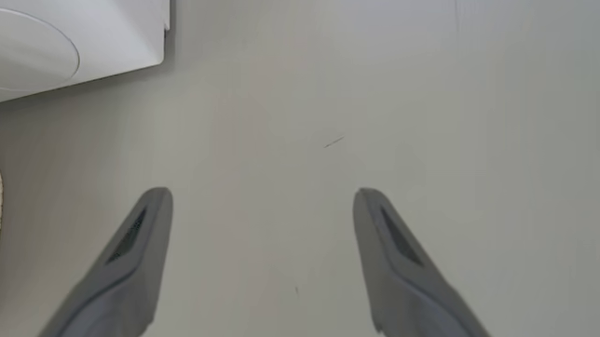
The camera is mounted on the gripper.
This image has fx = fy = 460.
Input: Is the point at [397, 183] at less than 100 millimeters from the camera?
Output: No
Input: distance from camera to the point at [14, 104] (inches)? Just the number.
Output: 15.0
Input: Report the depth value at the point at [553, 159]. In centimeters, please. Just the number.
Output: 28.5
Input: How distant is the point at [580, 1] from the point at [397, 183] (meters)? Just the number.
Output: 0.172
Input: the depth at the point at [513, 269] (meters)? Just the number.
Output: 0.272
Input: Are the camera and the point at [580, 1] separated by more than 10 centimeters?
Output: Yes
